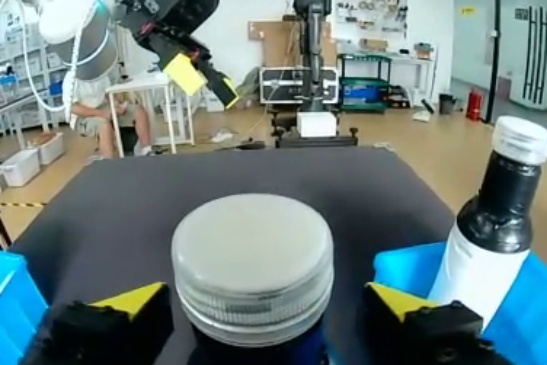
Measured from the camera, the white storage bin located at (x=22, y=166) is 204.8 centimeters away.
